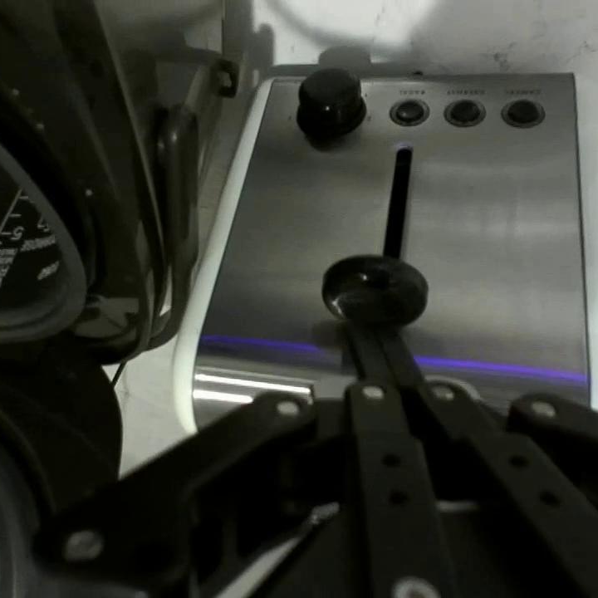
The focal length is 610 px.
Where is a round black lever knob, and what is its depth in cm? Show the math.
Position in the image: (374, 291)
Edges: (322, 287), (427, 295)
Span in pixels = √((427 - 322)² + (295 - 287)²) = 105 px
Real span ≈ 3.2 cm
Depth = focal length · real span / span in pixels = 610 · 3.2 / 105 = 18.6 cm
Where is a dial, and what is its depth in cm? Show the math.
Position in the image: (330, 101)
Edges: (321, 69), (336, 139)
Span in pixels = √((336 - 321)² + (139 - 69)²) = 72 px
Real span ≈ 3.1 cm
Depth = focal length · real span / span in pixels = 610 · 3.1 / 72 = 26.3 cm
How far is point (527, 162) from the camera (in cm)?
23.5
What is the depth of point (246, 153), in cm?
26.9
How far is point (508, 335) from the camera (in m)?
0.204
